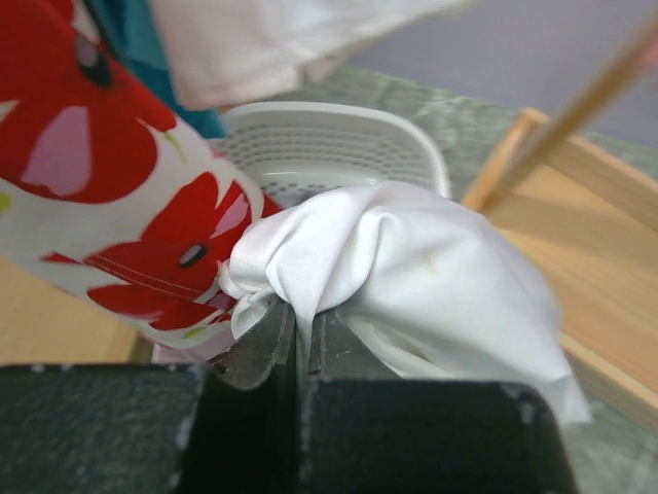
1. From the viewpoint of this shot, is pixel 515,333 under 10 inches away?
Yes.
2. pixel 341,344 or the white basket located at 329,144 nearer to camera
pixel 341,344
3. Of pixel 640,177 and pixel 390,222, which has the smaller depth?
pixel 390,222
4. Tell me how far into the scene pixel 50,356 sits, measured from the camera. Measure in inches. Digits only.
14.9
